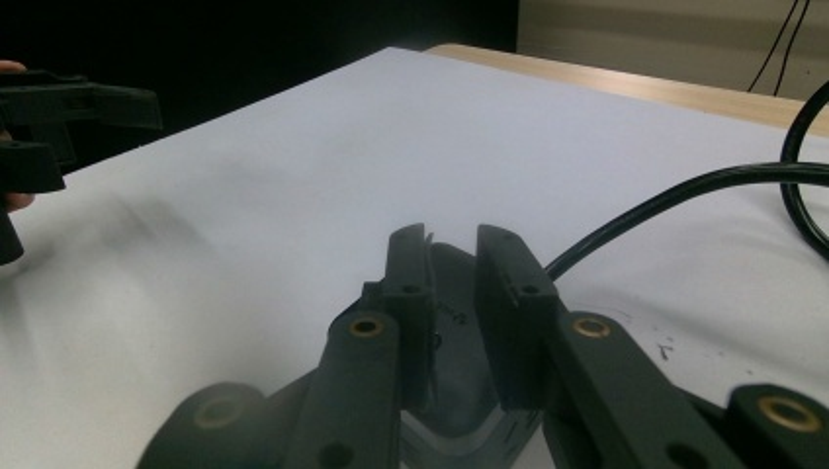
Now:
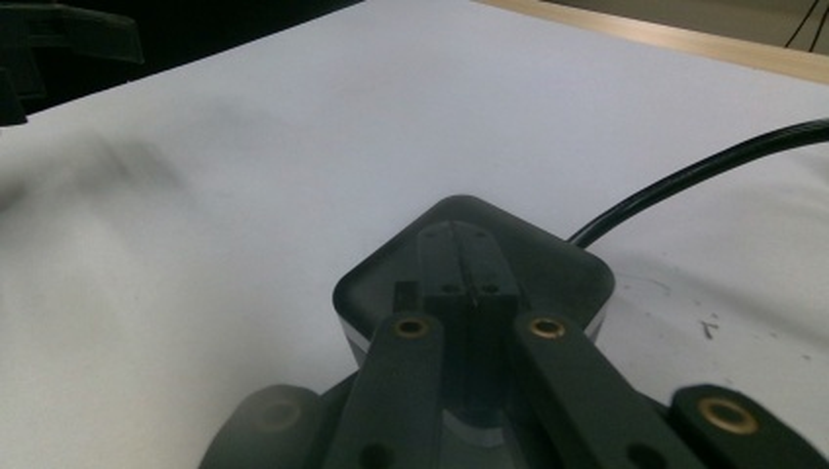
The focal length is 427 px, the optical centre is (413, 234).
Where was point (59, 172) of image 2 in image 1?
[83, 232]
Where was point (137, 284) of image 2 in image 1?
[155, 332]
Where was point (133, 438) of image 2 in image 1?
out of view
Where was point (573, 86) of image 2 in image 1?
[547, 134]
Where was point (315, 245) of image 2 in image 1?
[314, 290]
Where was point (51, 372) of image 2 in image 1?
[79, 415]
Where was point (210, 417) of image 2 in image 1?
hidden
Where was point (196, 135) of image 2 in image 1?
[206, 193]
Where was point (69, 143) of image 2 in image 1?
[91, 205]
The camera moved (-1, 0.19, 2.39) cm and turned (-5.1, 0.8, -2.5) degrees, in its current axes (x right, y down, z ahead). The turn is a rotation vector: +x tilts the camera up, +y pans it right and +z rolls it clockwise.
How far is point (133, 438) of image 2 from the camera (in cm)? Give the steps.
Match in image 1: out of view, so can't triangulate
Depth by eye: about 15.1 cm
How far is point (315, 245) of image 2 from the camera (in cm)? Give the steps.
Match in image 1: (314, 290)
Lens distortion: small
Without the rotation = (314, 290) rotated by (5.1, -0.8, 2.5) degrees = (307, 247)
Shift in x = 307 - 315 = -8 px, too small to triangulate
Depth by eye: about 21.2 cm
